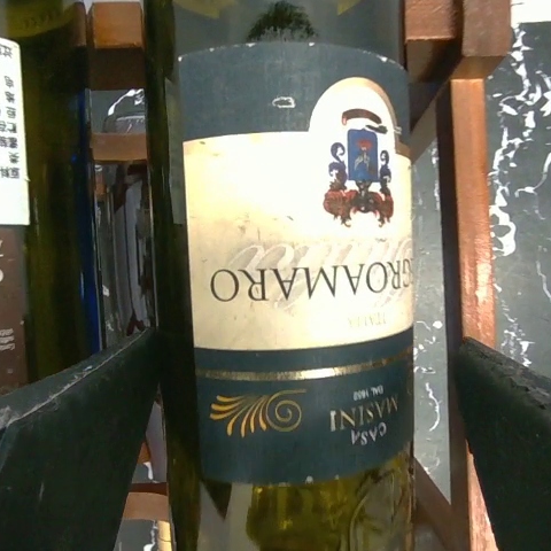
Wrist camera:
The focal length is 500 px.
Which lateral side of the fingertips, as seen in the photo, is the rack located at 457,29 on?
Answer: Right
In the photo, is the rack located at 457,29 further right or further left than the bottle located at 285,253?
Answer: Right
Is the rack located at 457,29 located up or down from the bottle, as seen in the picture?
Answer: Up
